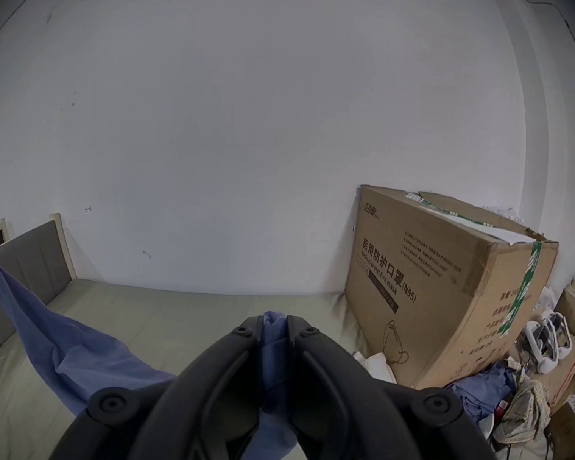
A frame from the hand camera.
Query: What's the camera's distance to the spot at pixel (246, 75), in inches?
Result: Roughly 25.8 in.
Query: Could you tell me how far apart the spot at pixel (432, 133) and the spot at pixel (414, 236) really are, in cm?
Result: Roughly 63.0 cm in a straight line.
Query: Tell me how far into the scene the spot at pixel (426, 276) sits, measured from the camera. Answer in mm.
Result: Roughly 430 mm from the viewpoint.
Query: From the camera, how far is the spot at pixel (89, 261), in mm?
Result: Estimated at 822 mm.
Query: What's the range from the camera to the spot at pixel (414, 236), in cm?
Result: About 49.0 cm from the camera.
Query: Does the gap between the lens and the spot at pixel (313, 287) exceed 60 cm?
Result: yes
